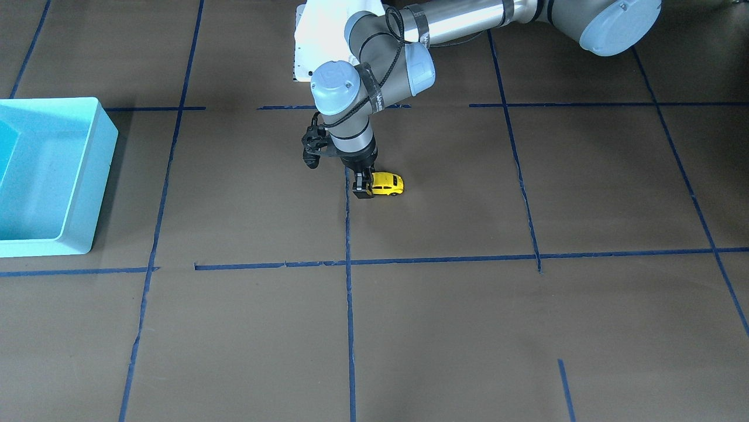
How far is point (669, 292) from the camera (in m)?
0.839
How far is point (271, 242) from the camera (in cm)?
84.3
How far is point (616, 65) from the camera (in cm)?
108.7
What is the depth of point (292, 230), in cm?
85.6
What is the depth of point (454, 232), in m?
0.873
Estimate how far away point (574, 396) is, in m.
0.748
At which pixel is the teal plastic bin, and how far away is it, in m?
(57, 155), 0.901 m
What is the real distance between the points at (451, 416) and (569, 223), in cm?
47.6
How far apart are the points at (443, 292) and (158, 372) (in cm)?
55.4
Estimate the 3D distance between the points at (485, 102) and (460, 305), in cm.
52.1
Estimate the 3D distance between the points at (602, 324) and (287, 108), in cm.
84.1
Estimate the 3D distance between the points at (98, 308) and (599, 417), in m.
0.961
